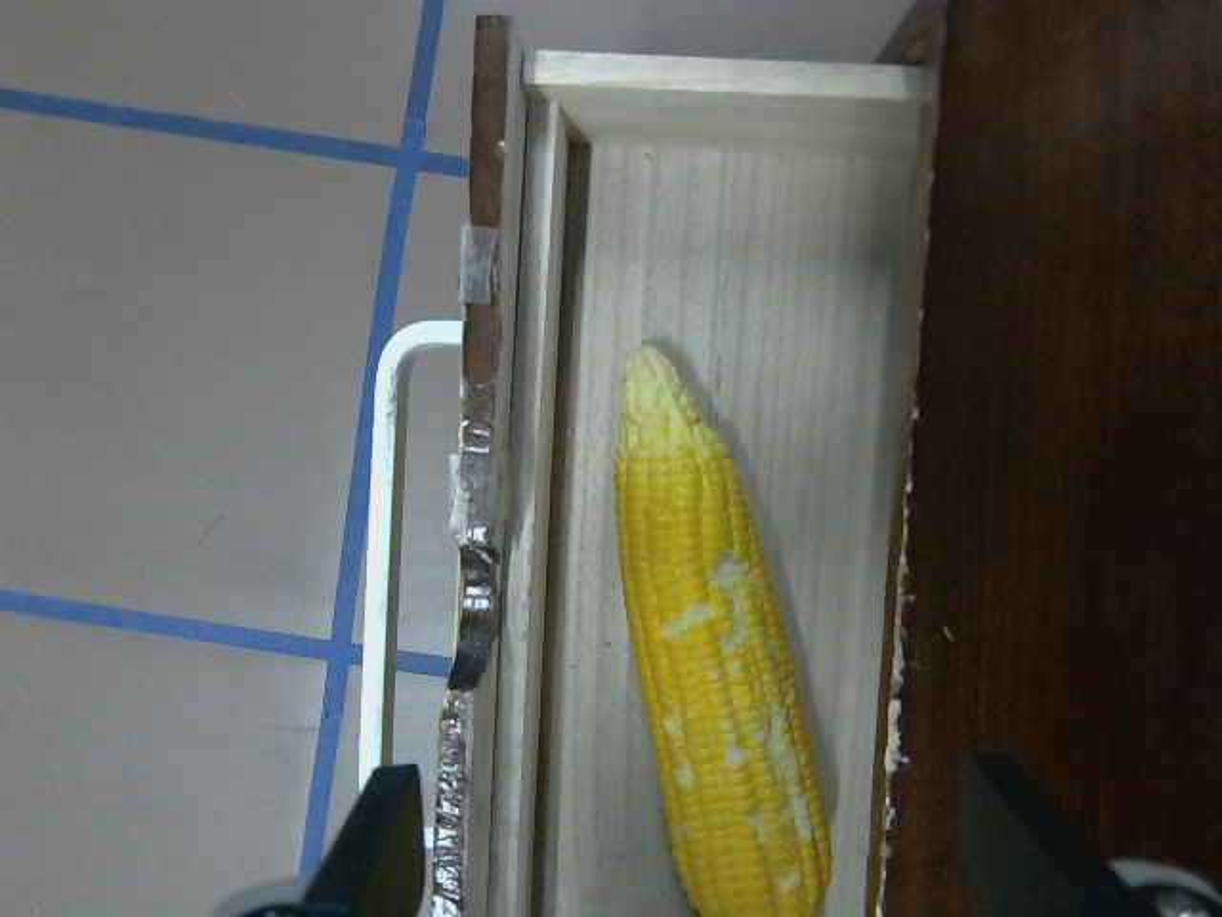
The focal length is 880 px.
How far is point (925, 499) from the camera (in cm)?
21.9
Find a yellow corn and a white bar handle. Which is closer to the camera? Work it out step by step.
Yellow corn: pixel (715, 663), depth ≈ 26.8 cm
White bar handle: pixel (417, 339), depth ≈ 30.5 cm
Depths: 26.8 < 30.5
Closer to the camera: yellow corn
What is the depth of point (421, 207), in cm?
44.4
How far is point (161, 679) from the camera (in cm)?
44.2
